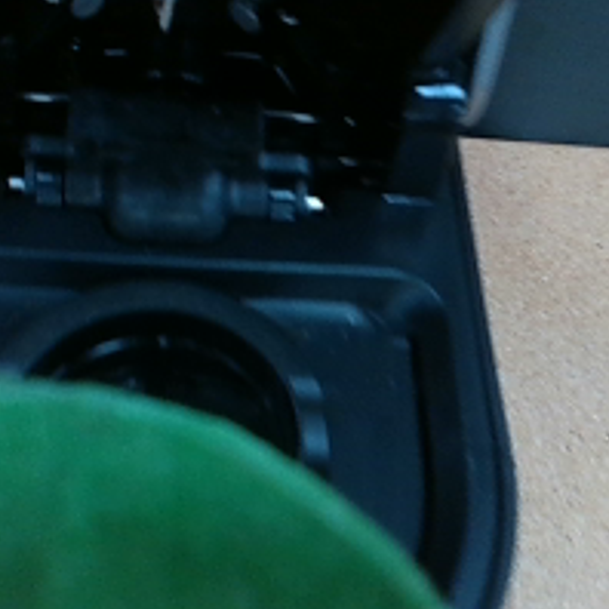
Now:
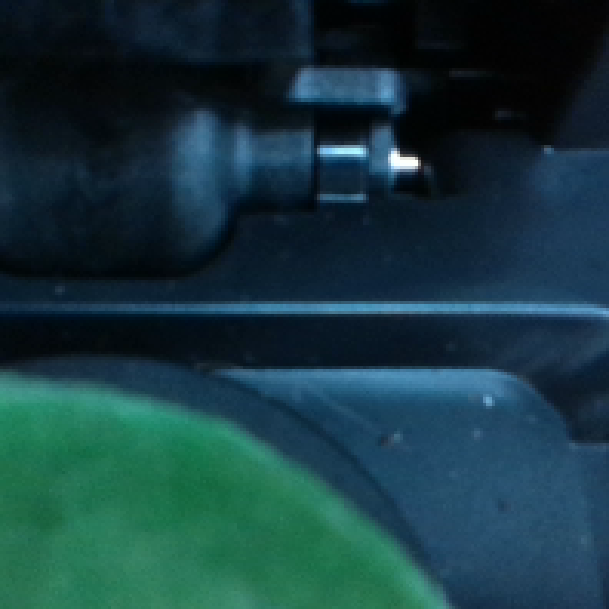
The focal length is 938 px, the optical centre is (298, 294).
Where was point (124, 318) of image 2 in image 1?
[176, 267]
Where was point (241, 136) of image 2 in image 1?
[233, 184]
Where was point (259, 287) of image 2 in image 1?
[241, 255]
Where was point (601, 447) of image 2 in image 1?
[405, 343]
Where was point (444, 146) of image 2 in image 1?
[335, 195]
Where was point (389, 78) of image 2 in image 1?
[301, 159]
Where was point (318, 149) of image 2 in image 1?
[270, 192]
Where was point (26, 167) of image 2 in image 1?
[135, 195]
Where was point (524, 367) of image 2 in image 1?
[367, 301]
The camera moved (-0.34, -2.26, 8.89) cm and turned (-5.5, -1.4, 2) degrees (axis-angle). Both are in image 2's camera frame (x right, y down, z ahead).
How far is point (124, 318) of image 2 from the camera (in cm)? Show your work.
Match in image 1: (176, 267)
Lens distortion: small
Without the rotation = (176, 267) rotated by (5.5, 1.4, -2) degrees = (196, 180)
Parallax in y = 180 - 318 = -138 px
Pixels from centre = 180 - 294 = -114 px
Depth = (focal length · move down - pixels from centre · move ahead) / parallax = (938 · (-2.26) - (-114) · 8.89) / (-138) = (-2119.88 - (-1013.46)) / (-138) = -1106.42 / (-138) = 8.0 cm
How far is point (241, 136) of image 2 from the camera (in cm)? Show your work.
Match in image 1: (233, 184)
Lens distortion: small
Without the rotation = (233, 184) rotated by (5.5, 1.4, -2) degrees = (250, 94)
Parallax in y = 94 - 136 = -42 px
Pixels from centre = 94 - 294 = -200 px
Depth = (focal length · move down - pixels from centre · move ahead) / parallax = (938 · (-2.26) - (-200) · 8.89) / (-42) = (-2119.88 - (-1778)) / (-42) = -341.88 / (-42) = 8.1 cm
